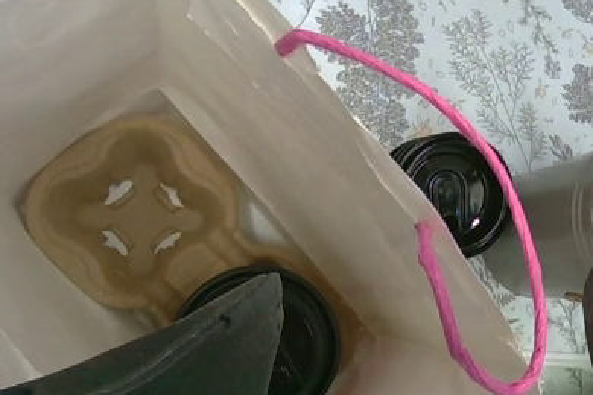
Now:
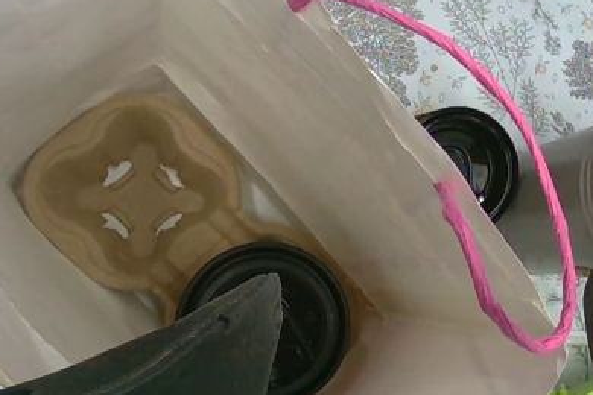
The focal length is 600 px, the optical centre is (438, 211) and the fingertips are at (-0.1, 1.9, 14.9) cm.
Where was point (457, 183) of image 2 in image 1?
[435, 224]
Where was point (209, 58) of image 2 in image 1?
[207, 86]
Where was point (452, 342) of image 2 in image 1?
[437, 370]
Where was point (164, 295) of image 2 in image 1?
[161, 314]
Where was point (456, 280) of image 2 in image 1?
[436, 316]
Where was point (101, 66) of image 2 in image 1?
[103, 91]
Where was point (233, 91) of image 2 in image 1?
[230, 118]
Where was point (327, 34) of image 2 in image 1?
[312, 78]
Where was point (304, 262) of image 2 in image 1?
[297, 286]
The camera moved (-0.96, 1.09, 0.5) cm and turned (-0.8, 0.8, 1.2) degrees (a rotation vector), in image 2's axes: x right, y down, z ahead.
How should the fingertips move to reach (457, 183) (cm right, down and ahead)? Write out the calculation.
In image 1: (435, 224)
Lens distortion: small
With the camera's turn undone = (435, 224) rotated by (0.8, -0.8, -1.2) degrees = (427, 216)
Shift in y = 216 - 183 = 33 px
Pixels from centre = 216 - 211 = 5 px
Depth = (focal length * move down - pixels from centre * move ahead) / shift = (600 * 1.09 - 5 * 0.5) / 33 = (654 - 2.5) / 33 = 651.5 / 33 = 19.7 cm
Right of the camera = (x - centre x) * depth / focal length = (457 - 438) * 19.7 / 600 = 0.6 cm
Down from the camera = (y - centre y) * depth / focal length = (183 - 211) * 19.7 / 600 = -0.9 cm
Offset = (right, down, depth) - fingertips = (0.6, -0.9, 19.7) - (-0.1, 1.9, 14.9) = (0.7, -2.8, 4.8) cm
Between the fingers? no
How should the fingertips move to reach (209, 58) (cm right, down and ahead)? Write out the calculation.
In image 1: (207, 86)
Lens distortion: small
With the camera's turn undone = (207, 86) rotated by (0.8, -0.8, -1.2) degrees = (194, 82)
Shift in y = 82 - 58 = 24 px
Pixels from centre = 82 - 211 = -129 px
Depth = (focal length * move down - pixels from centre * move ahead) / shift = (600 * 1.09 - (-129) * 0.5) / 24 = (654 - (-64.5)) / 24 = 718.5 / 24 = 29.9 cm
Right of the camera = (x - centre x) * depth / focal length = (209 - 438) * 29.9 / 600 = -11.4 cm
Down from the camera = (y - centre y) * depth / focal length = (58 - 211) * 29.9 / 600 = -7.6 cm
Offset = (right, down, depth) - fingertips = (-11.4, -7.6, 29.9) - (-0.1, 1.9, 14.9) = (-11.3, -9.5, 15.0) cm
Between the fingers? no
